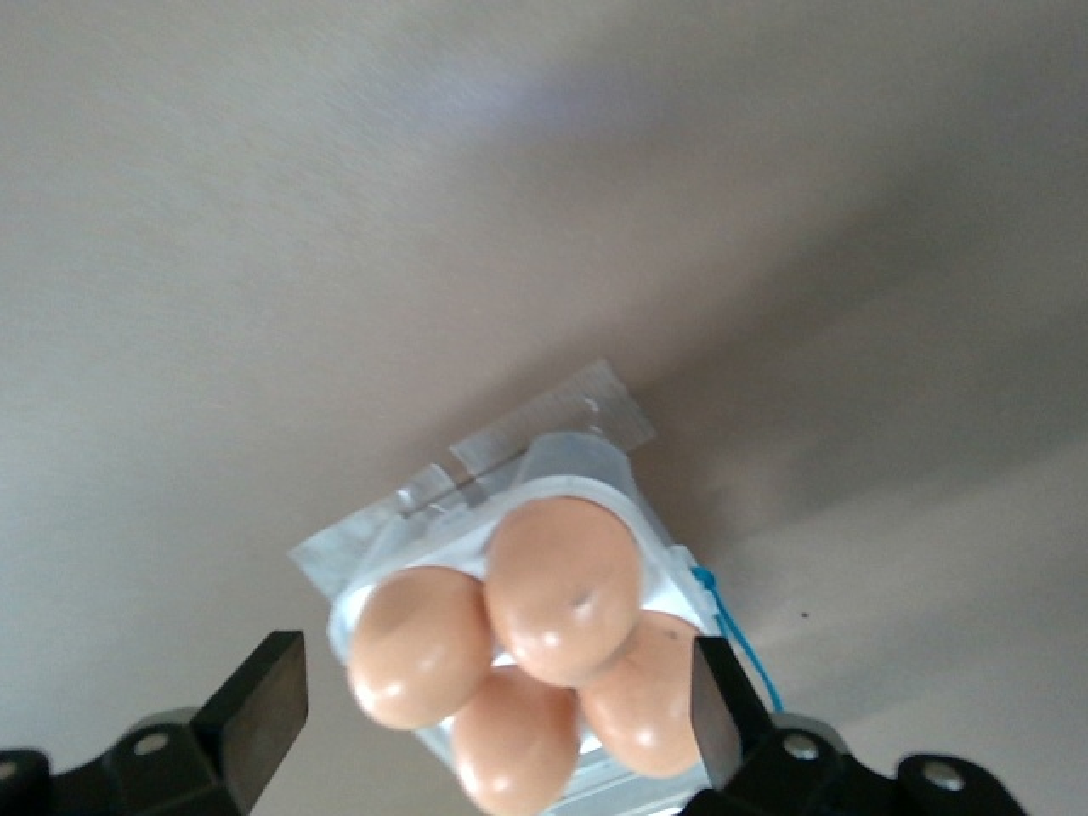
1. how wide would u say the orange-brown egg at pixel (420, 641) is
A: 1.7 centimeters B: 3.7 centimeters
B: 3.7 centimeters
